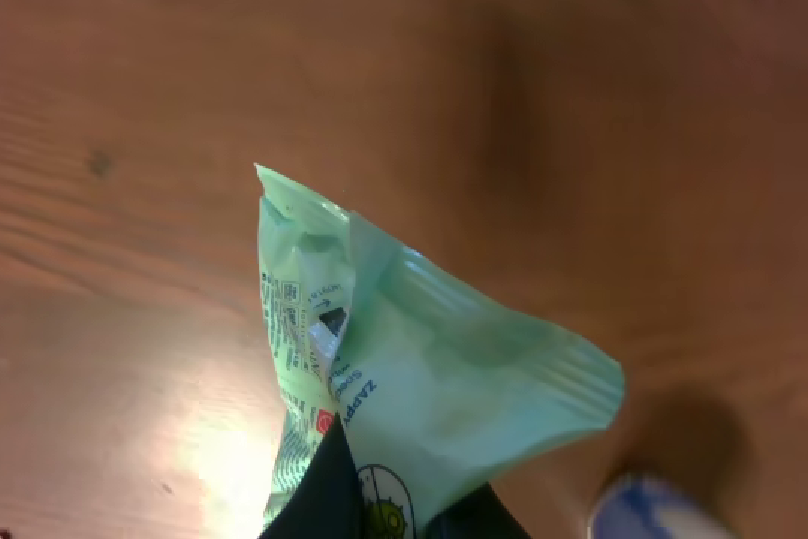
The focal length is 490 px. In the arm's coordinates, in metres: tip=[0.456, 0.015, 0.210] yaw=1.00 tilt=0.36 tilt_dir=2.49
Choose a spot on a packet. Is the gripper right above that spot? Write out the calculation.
Packet: pixel (427, 352)
Spot straight below the gripper: (384, 445)
Gap right in the image ~ 0.006 m
Gap up in the image ~ 0.022 m
Image right, in the arm's axes = (cos(yaw), sin(yaw)) = (cos(1.00), sin(1.00)) = (0.540, 0.841)
Image up, in the arm's axes = (-sin(yaw), cos(yaw)) = (-0.841, 0.540)
Move = gap right * image right + gap up * image up = 0.006 * (0.540, 0.841) + 0.022 * (-0.841, 0.540) = (-0.015, 0.017) m
Goal = tip + move = (0.456, 0.015) + (-0.015, 0.017) = (0.441, 0.032) m
Distance to move = sqrt((-0.015)**2 + 0.017**2) = 0.023 m
Lined up (within 0.02 m)? 0.023 >= 0.02, so no
